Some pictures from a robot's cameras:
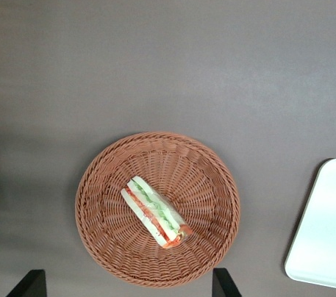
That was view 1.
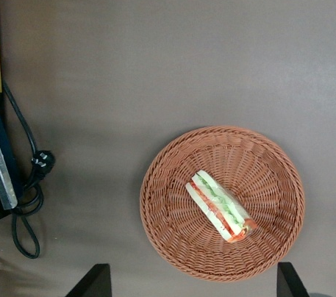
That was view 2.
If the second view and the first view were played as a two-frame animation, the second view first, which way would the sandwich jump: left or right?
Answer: Left.
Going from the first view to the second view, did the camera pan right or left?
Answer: Left.
